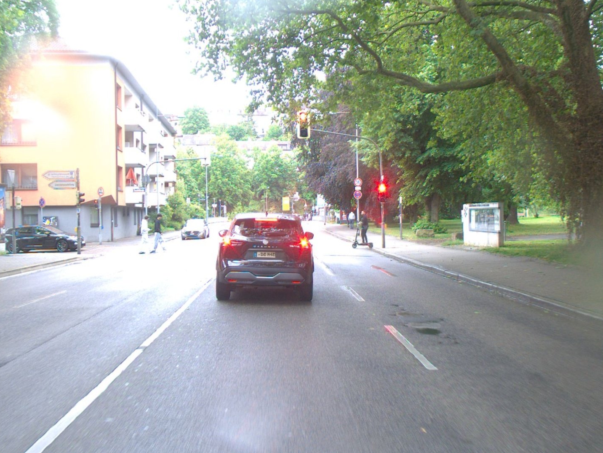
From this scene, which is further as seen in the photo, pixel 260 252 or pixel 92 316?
pixel 260 252

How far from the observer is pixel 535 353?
8053 millimetres

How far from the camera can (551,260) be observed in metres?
20.0

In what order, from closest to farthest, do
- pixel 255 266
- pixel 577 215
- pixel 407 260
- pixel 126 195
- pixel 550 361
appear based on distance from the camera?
1. pixel 550 361
2. pixel 255 266
3. pixel 577 215
4. pixel 407 260
5. pixel 126 195

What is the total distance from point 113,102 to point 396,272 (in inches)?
1230

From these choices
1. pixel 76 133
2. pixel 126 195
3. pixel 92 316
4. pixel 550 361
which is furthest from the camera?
pixel 126 195

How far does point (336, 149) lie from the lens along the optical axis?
60491 mm

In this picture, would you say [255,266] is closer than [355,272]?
Yes

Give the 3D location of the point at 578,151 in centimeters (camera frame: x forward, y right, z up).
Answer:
(2110, 854, 220)

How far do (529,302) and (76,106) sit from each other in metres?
37.7

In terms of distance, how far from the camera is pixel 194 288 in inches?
587

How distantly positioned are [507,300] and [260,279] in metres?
5.00

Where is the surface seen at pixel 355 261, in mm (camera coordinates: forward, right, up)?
(24973, 1958, -1232)

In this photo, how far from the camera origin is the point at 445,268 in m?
20.3

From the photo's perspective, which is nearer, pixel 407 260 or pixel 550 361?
pixel 550 361

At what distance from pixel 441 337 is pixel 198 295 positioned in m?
5.91

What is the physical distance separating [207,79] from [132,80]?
33.3 meters

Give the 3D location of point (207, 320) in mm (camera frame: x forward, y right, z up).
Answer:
(10253, -1424, -1348)

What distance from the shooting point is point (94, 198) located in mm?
44601

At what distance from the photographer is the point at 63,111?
145 ft

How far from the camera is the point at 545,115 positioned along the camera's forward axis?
65.8ft

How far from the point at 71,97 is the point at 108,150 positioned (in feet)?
13.3

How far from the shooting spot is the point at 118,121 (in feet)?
155
